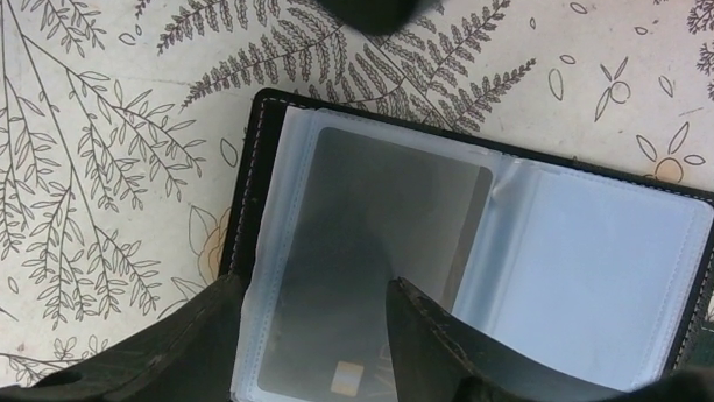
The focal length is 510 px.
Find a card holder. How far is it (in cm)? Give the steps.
Pixel: (561, 252)
Opposite edges: (229, 240), (681, 347)
Apparent size = √((681 - 229)² + (347 - 240)²) = 464 px
Actual size ≈ 15.7 cm
Distance from the camera = focal length × actual size / apparent size = 510 × 15.7 / 464 = 17.3 cm
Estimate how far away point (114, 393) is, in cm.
6.4
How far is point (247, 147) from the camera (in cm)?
15.4
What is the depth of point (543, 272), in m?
0.166
